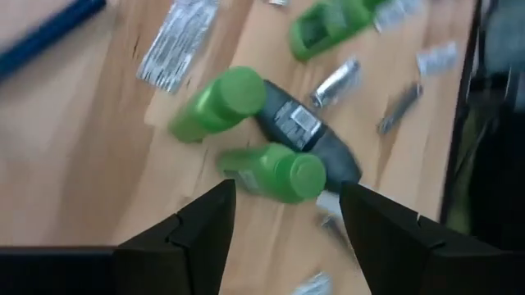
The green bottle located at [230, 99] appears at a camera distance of 0.112 metres.
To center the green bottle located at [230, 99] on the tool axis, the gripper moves 0.024 metres to the left and 0.037 metres up.
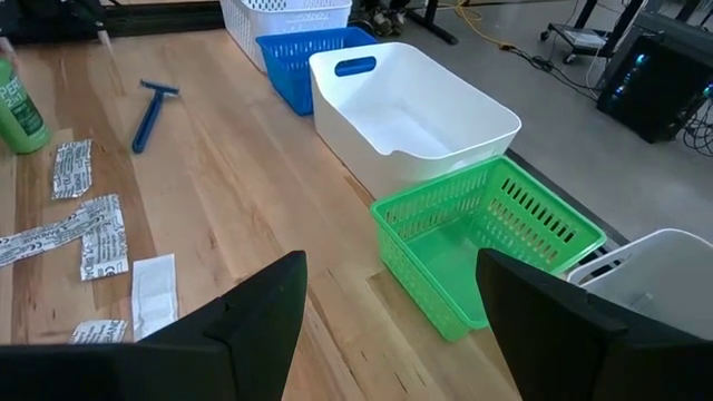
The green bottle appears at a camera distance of 0.326 metres.
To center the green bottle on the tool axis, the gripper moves 0.321 metres to the left and 0.003 metres up.
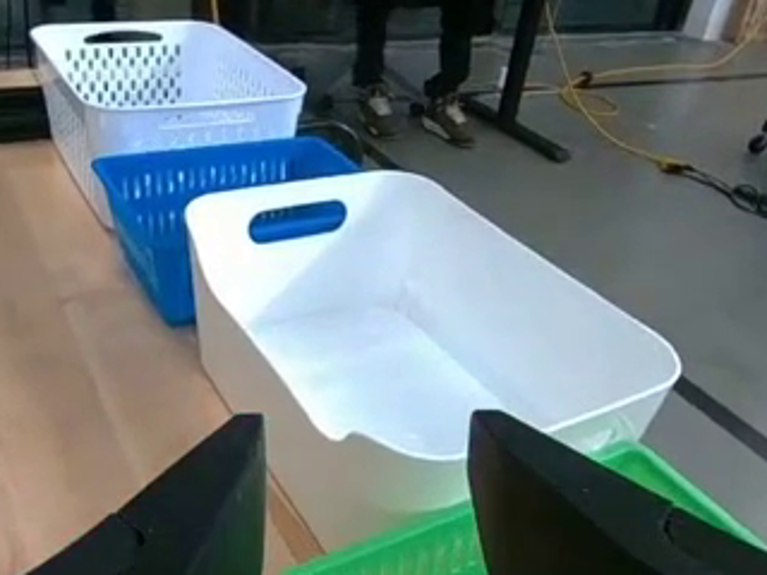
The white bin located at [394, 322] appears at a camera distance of 0.436 metres.
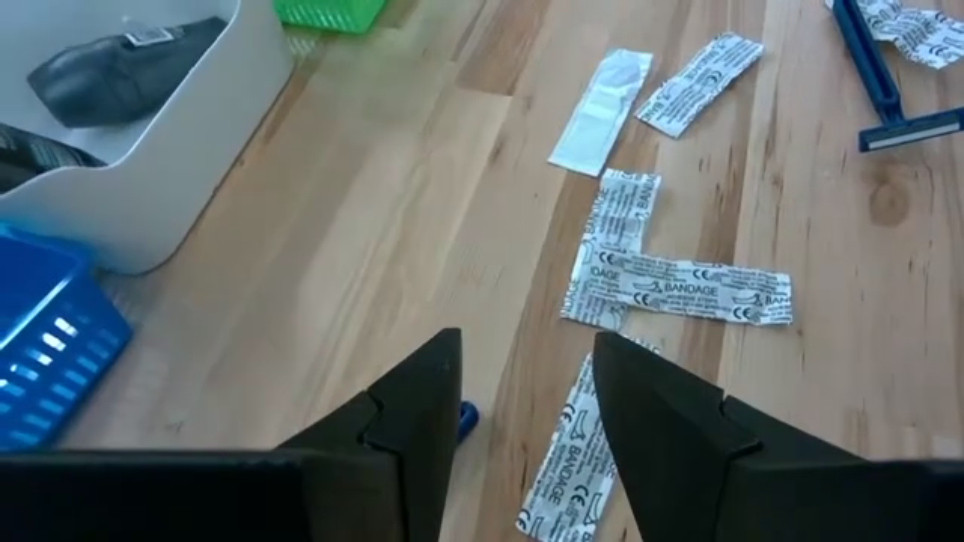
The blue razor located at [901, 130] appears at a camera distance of 0.236 metres.
